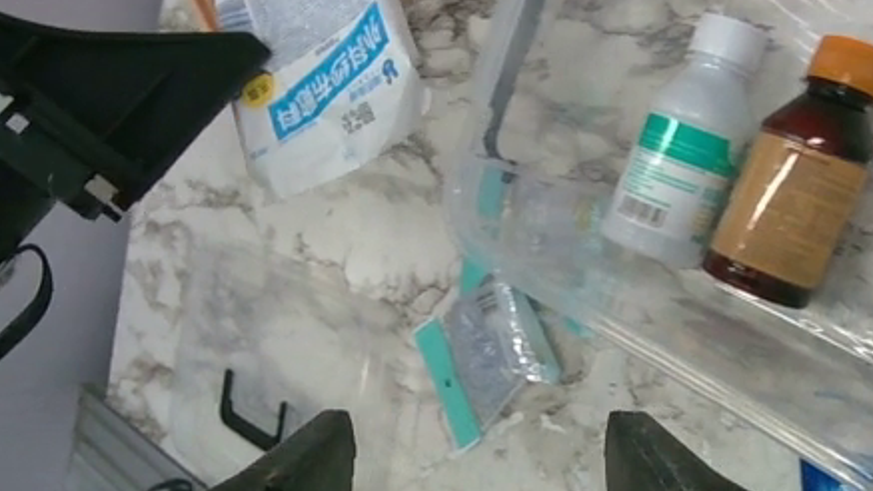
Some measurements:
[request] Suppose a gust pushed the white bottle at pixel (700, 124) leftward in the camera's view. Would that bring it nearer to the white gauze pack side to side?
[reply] Yes.
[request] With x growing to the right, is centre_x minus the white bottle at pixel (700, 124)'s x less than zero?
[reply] Yes.
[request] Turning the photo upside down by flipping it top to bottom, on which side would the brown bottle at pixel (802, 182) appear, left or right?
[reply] Right.
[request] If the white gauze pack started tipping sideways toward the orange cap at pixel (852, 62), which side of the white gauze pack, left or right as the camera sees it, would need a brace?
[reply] Right.
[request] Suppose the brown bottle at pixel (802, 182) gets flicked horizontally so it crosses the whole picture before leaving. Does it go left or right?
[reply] Left.
